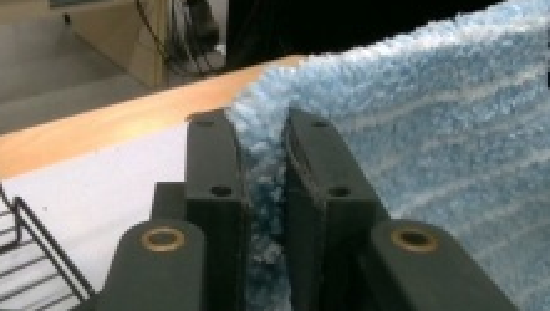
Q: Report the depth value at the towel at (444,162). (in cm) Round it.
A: about 15 cm
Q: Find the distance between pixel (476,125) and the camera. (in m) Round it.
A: about 0.15 m
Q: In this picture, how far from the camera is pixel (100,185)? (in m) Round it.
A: about 0.45 m
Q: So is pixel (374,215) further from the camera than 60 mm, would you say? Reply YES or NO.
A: YES
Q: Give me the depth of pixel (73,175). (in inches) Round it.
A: about 18 in
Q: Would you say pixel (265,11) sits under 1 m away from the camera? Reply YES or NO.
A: NO
